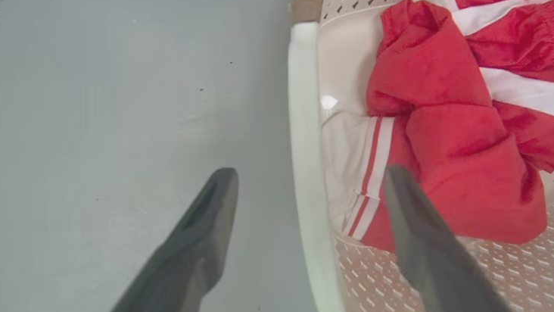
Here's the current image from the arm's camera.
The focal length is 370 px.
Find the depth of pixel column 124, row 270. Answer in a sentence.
Pixel column 124, row 270 sits about 317 millimeters away.

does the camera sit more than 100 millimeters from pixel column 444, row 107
Yep

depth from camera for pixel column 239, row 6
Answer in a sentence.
I'd say 293 millimeters.

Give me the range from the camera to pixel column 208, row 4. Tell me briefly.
Somewhere near 292 millimeters.

